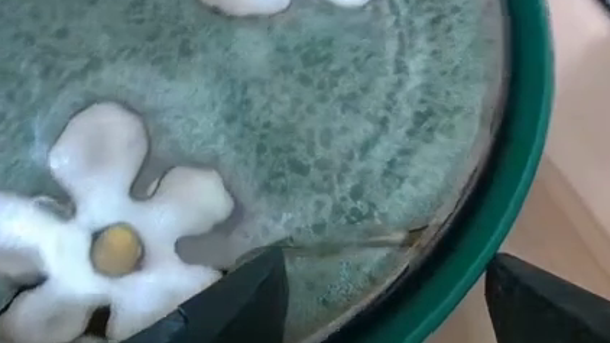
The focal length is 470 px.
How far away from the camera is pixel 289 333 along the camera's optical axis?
0.11 m

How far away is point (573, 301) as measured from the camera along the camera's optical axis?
0.243ft

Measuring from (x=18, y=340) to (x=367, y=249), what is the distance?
3.23 inches

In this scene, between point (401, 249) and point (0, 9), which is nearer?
point (401, 249)

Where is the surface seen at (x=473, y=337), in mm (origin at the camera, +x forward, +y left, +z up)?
(122, -46, -45)

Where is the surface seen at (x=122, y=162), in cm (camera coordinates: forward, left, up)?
(12.7, 4.8, 0.2)

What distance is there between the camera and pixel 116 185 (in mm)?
124

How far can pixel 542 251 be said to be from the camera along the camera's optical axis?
0.13m

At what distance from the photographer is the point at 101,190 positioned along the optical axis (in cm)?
12.3

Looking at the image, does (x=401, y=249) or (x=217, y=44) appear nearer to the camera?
(x=401, y=249)

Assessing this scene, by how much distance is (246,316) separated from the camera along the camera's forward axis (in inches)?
3.02

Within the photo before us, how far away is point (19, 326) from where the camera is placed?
10.8 centimetres

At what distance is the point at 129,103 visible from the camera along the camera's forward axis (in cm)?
13.6

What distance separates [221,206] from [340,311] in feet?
0.14

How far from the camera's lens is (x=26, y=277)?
11.3cm

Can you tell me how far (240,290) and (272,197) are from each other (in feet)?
0.15

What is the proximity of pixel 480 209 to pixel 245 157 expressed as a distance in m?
0.07

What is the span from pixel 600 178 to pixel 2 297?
0.17 metres

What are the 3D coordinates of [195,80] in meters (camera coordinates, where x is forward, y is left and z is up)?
(0.141, 0.032, 0.027)

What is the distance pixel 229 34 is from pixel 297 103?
0.03 metres

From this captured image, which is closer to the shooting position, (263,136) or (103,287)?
(103,287)
